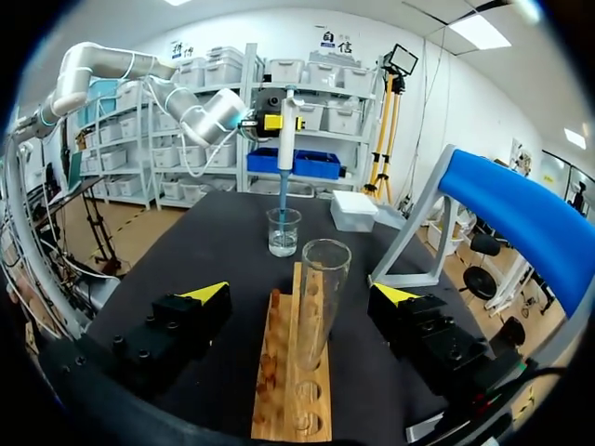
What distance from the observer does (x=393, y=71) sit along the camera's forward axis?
1.140m

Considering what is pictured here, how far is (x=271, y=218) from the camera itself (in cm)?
38.8

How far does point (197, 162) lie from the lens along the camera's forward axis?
5.816 ft

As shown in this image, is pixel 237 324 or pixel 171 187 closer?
pixel 237 324

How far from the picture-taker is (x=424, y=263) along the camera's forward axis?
398 mm

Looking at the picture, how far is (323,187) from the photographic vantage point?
2275 mm

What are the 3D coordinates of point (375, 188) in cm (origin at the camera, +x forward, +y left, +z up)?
(163.7, -65.0, 25.6)

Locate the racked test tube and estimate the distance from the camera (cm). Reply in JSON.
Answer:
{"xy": [323, 287], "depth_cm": 8.1}

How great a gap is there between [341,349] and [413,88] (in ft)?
8.848

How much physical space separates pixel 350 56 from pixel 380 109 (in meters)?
0.949

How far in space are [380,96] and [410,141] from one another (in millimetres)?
971

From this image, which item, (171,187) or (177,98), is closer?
(177,98)

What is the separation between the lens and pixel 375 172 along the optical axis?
1.625 m

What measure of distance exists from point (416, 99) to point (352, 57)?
37.30 inches

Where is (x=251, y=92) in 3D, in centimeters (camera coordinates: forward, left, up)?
(144.8, 44.4, 110.8)

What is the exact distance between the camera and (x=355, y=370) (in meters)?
0.189

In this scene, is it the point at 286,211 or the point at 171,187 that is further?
the point at 171,187

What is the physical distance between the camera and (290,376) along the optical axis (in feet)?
0.394
